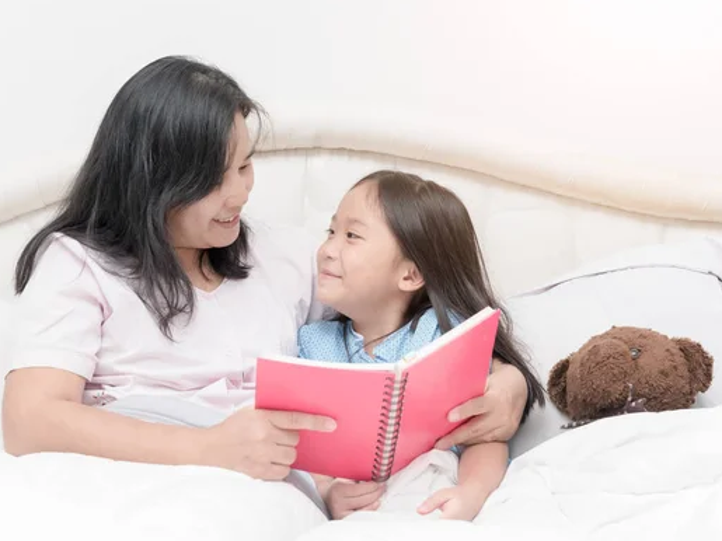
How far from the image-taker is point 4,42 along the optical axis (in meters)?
1.67

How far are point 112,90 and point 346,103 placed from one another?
41cm

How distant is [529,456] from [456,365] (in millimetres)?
151

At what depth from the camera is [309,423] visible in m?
1.05

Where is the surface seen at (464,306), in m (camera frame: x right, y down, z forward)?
(0.14, 0.05, 1.31)

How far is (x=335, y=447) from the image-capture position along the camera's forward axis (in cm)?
110

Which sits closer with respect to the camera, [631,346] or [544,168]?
[631,346]

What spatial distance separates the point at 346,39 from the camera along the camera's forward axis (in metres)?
1.69

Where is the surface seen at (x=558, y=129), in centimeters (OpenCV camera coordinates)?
(33, -24, 167)

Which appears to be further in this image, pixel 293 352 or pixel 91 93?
pixel 91 93

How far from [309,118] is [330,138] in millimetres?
48

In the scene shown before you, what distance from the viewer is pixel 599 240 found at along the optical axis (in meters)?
1.61

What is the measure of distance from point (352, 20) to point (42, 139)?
57 cm

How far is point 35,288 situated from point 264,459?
37 centimetres

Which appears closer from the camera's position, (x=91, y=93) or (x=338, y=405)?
(x=338, y=405)

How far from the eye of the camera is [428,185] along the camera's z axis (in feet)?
4.47

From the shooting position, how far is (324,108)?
5.33 feet

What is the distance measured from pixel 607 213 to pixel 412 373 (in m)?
0.71

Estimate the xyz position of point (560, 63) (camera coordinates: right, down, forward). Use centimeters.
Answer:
(33, -34, 165)

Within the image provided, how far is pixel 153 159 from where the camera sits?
122 centimetres

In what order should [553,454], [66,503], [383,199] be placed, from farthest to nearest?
1. [383,199]
2. [553,454]
3. [66,503]

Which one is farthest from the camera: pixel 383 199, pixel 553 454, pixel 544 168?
pixel 544 168

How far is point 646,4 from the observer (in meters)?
1.63
